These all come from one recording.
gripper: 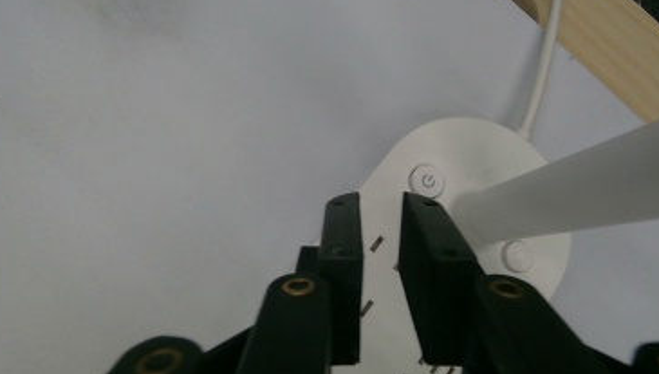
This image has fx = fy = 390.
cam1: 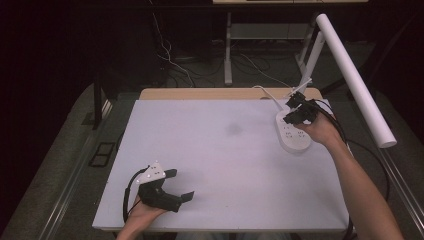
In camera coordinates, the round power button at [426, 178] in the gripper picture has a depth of 18.2 cm.
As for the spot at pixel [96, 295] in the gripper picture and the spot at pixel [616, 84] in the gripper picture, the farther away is the spot at pixel [616, 84] in the gripper picture.
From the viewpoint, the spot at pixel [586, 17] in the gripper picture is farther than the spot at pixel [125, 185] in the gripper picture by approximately 6.3 cm.
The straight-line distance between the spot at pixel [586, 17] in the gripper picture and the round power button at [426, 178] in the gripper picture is 17.6 cm.
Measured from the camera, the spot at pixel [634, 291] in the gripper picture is 20.7 cm away.
